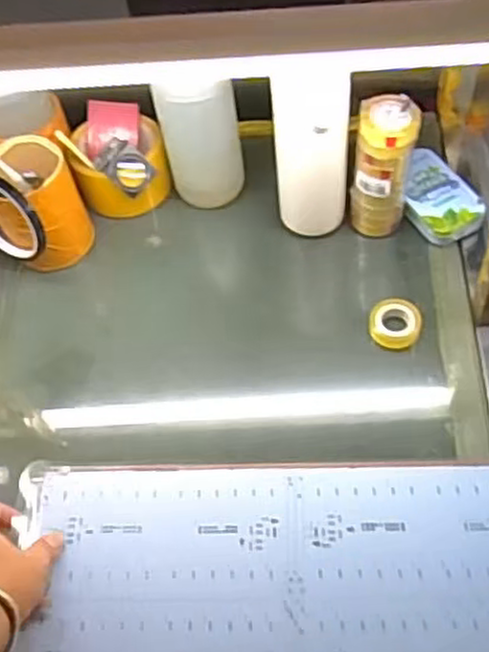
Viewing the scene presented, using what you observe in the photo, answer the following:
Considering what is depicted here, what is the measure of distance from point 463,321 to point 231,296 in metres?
0.26

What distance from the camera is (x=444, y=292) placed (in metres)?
0.67

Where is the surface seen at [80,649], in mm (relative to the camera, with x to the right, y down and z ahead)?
(-122, 241, 515)

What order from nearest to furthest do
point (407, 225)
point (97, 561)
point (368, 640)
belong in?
point (368, 640) → point (97, 561) → point (407, 225)

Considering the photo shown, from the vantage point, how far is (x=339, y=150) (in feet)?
2.09

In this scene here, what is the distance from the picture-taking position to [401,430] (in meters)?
0.60

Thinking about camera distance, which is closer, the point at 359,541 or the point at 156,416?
the point at 359,541

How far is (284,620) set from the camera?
0.52 metres

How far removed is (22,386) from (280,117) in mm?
340

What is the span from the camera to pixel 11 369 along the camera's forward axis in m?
0.68

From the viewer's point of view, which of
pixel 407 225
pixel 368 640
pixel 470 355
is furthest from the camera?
pixel 407 225

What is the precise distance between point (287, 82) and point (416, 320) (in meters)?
0.23

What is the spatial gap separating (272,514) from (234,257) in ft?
1.02

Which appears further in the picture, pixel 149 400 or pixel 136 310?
pixel 136 310

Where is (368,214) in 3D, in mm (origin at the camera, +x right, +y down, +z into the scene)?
(123, -110, 701)

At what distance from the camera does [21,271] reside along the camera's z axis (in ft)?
2.42

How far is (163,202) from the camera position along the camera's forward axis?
75.7cm

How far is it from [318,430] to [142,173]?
1.013 ft

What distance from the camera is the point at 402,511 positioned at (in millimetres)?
555

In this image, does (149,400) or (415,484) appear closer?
(415,484)

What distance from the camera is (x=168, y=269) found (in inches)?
30.24

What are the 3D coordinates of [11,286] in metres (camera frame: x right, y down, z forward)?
(-0.236, -0.039, 0.729)

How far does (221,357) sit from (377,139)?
0.24 metres
